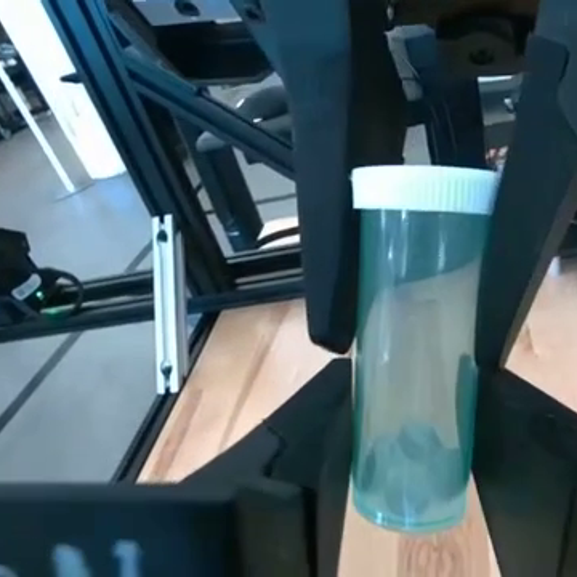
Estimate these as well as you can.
What's the grasp width for the teal medicine bottle, in centimeters? Tell me briefly. Answer: About 2.0 centimetres, judging by the image.
Estimate depth: the teal medicine bottle. (in centimeters) Answer in a sentence. Answer: That's 8.4 centimetres.
How much length does the teal medicine bottle have, in centimeters? Tell me briefly. Answer: About 6.0 centimetres.
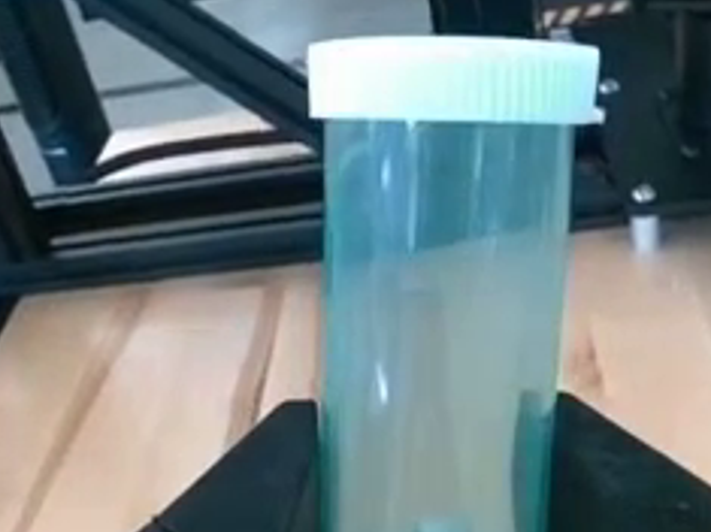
Estimate depth: the white cap. (in centimeters) Answer in a sentence. Answer: That's 7.9 centimetres.
How much length does the white cap have, in centimeters? Tell me briefly. Answer: About 2.5 centimetres.
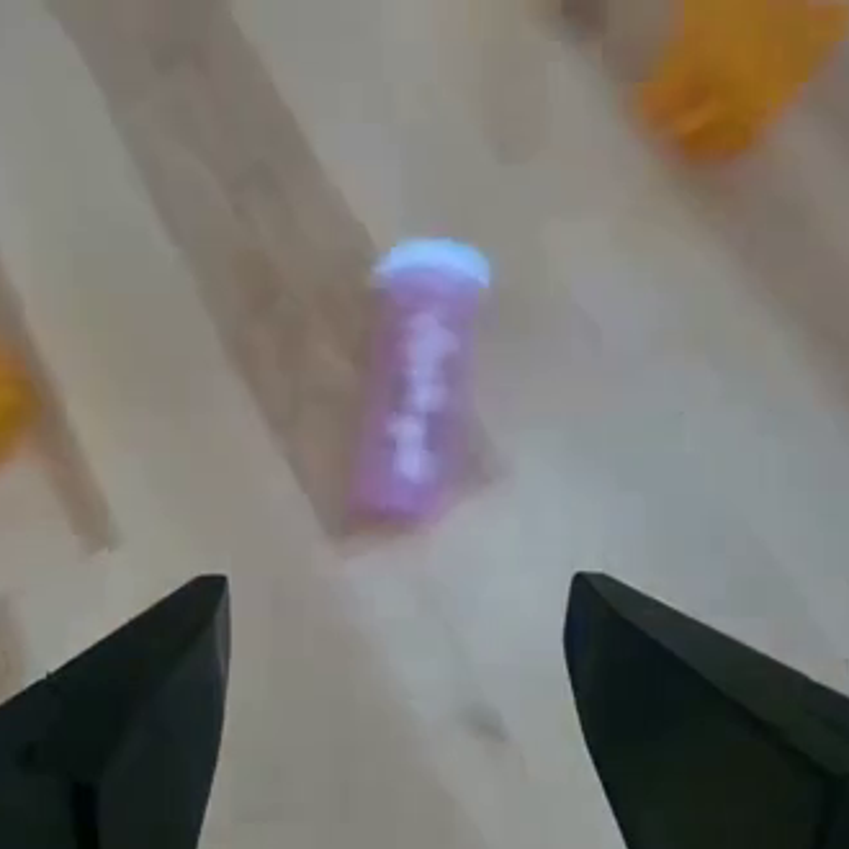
Estimate depth: the pink bottle. (in centimeters) Answer in a sentence. Answer: That's 21.0 centimetres.
How much length does the pink bottle have, in centimeters? Tell me briefly. Answer: About 7.5 centimetres.
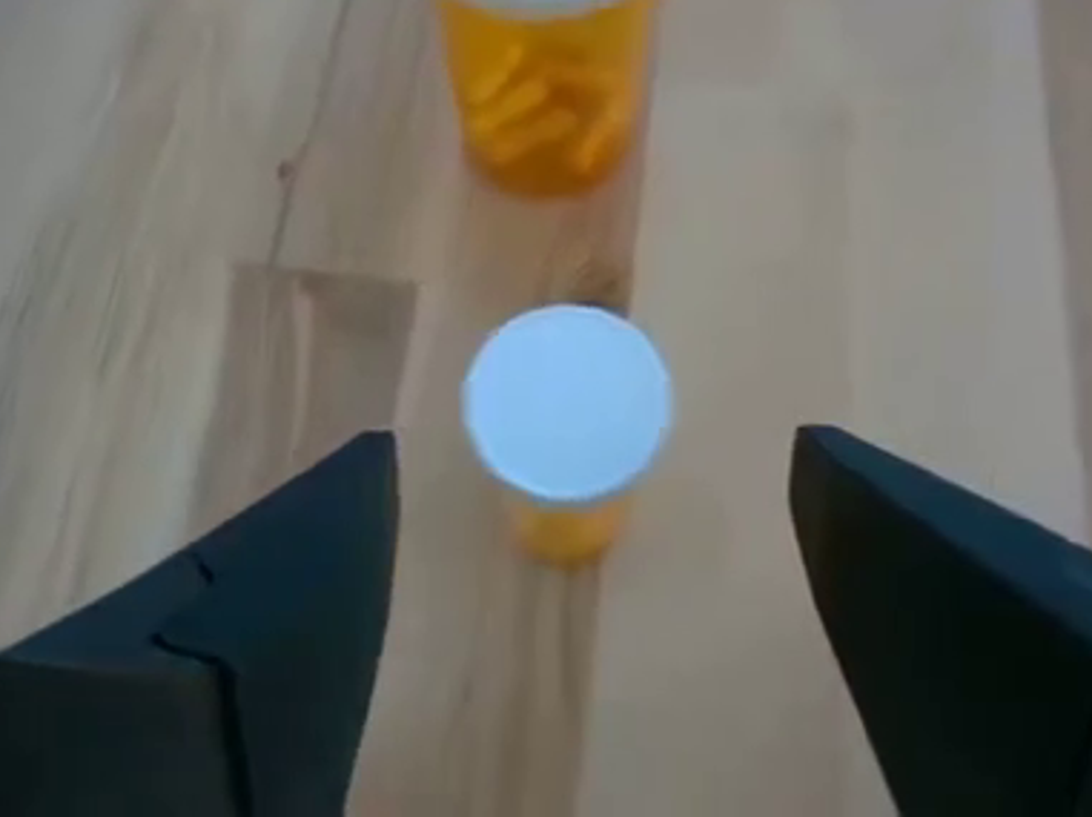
Estimate depth: the pale cap. (in centimeters) Answer in a sentence. Answer: That's 12.0 centimetres.
